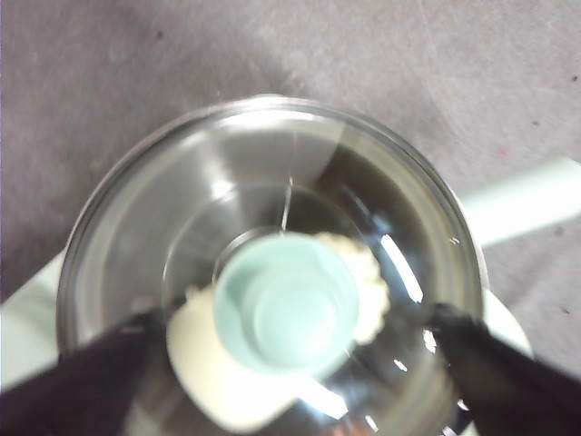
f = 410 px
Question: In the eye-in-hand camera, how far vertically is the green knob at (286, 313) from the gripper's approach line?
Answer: About 0.8 cm up.

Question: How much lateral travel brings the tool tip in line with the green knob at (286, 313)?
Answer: Looks like 0.4 cm left.

